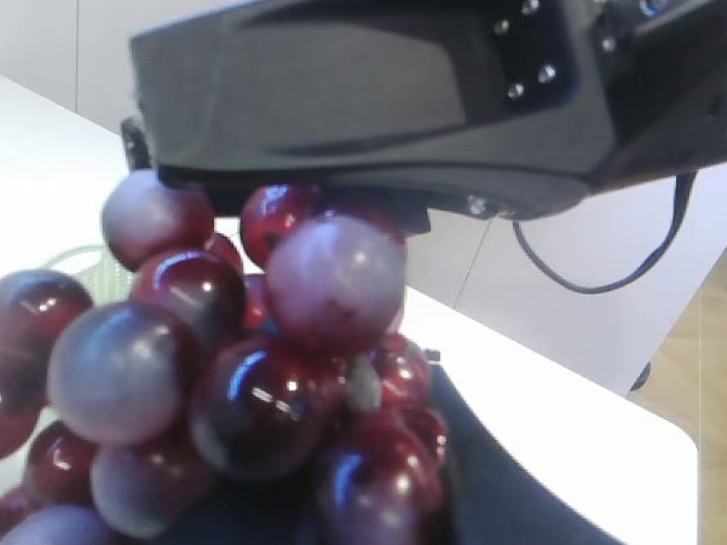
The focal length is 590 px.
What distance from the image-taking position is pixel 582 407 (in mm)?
671

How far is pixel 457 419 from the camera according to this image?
0.097m

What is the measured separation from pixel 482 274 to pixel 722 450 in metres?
1.385

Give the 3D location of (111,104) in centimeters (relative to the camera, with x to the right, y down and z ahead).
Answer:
(-52.1, -34.9, 123.2)

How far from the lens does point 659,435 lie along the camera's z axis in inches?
26.24

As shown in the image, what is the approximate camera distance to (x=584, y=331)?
50.93 inches

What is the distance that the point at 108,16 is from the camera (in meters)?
1.119

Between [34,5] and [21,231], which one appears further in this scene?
[34,5]

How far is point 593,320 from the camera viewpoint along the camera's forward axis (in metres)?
1.271

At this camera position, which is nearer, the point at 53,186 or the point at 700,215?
the point at 53,186

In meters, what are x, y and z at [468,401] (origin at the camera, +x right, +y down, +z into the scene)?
(0.110, 0.135, 0.631)

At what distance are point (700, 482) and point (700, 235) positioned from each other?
47.70 inches

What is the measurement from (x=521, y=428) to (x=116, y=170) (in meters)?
0.631

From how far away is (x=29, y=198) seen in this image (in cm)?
73.0

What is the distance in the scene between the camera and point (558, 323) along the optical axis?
1.312 metres

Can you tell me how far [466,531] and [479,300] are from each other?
4.361ft

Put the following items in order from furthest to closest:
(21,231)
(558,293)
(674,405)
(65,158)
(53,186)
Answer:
(674,405), (558,293), (65,158), (53,186), (21,231)

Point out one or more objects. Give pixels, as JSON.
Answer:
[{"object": "grapes", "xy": [220, 376]}]
